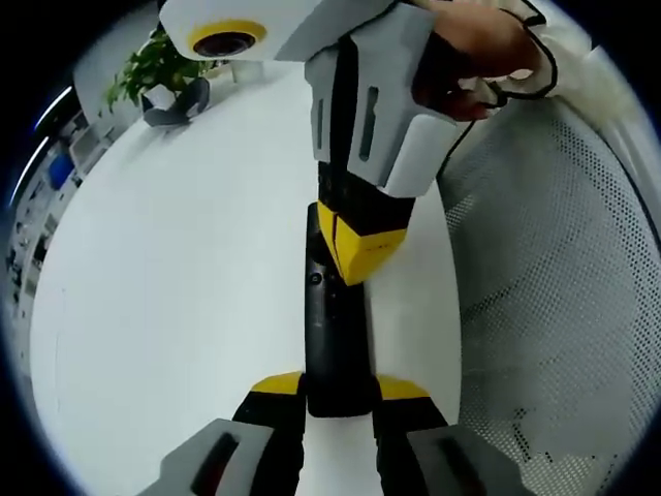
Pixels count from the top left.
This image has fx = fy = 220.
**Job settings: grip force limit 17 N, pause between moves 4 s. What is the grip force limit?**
17 N

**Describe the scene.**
A gripper with yellow-tipped fingers holds the end of a long black object over a white table, while another similar gripper reaches in from above. A hand is visible at the upper right, beside a grey mesh surface. A green plant and a cluttered room are in the background.

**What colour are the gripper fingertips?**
The gripper fingertips are yellow.

**Depth reading at pixel (218, 282)? No need to be exact.**
roughly 148 mm

**camera to the white table @ (165, 269) distance pls
No need to be exact.**
roughly 153 mm

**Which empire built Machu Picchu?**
The Inca Empire

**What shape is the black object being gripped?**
It is a long, narrow rectangle.

